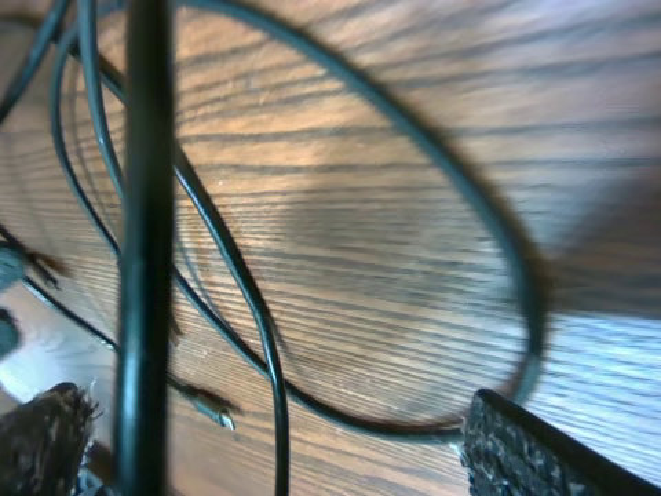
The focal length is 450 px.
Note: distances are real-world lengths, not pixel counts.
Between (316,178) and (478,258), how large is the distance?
0.044m

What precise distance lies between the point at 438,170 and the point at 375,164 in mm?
15

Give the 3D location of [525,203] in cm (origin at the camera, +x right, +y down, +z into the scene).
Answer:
(3.9, -0.9, 9.4)

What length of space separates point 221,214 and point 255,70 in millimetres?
53

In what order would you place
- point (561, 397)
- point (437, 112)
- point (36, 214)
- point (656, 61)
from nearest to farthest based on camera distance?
point (656, 61)
point (437, 112)
point (561, 397)
point (36, 214)

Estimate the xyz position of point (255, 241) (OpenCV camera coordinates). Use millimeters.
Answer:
(-25, -2, 145)

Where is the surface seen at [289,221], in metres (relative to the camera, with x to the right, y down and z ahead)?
(-0.012, -0.008, 0.132)

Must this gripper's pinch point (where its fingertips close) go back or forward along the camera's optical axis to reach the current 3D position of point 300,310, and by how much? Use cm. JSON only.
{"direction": "forward", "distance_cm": 5.8}

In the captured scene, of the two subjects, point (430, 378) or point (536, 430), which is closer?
point (536, 430)

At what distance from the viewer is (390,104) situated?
0.318 ft

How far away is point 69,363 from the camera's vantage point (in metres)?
0.372

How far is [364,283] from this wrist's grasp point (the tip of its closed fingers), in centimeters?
4.7

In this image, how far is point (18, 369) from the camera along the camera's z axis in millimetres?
558

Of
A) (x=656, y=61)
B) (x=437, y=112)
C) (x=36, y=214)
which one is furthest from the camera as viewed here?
(x=36, y=214)

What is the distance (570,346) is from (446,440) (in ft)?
0.196

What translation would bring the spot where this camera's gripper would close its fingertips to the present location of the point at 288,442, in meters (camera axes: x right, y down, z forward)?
(-0.009, 0.054, 0.107)

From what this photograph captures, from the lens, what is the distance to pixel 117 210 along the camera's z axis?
0.603 ft

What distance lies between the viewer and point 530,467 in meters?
0.075

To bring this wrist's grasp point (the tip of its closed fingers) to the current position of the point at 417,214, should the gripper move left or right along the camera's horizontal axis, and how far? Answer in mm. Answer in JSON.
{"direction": "right", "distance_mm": 31}

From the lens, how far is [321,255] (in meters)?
0.133

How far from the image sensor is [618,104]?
0.254 ft

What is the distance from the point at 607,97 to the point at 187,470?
0.367 m

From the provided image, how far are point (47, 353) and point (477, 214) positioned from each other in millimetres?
442

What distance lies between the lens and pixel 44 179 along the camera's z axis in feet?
0.678

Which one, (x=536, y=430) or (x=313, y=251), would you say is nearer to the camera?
(x=536, y=430)

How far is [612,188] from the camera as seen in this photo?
0.085 metres

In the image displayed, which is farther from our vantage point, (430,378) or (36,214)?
(36,214)
